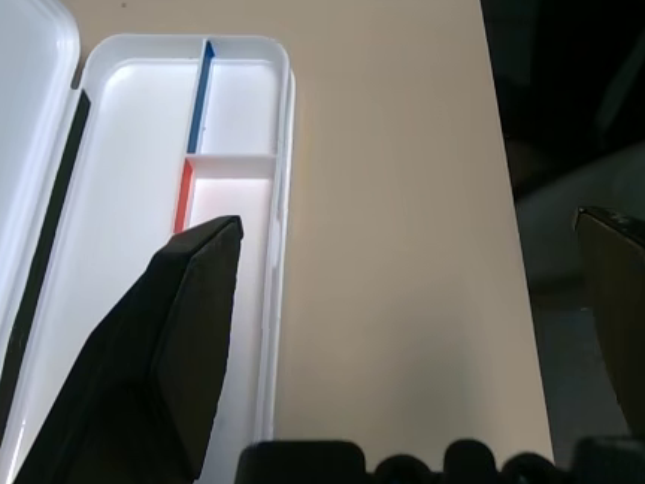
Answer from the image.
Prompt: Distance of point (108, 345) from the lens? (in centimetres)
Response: 8.6 cm

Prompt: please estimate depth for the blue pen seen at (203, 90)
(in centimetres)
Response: 25.5 cm

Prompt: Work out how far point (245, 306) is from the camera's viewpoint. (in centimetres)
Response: 21.6 cm

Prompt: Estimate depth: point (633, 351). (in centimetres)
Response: 9.3 cm

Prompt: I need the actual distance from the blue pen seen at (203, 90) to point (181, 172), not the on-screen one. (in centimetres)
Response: 4.5 cm

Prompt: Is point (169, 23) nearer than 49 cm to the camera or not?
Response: Yep

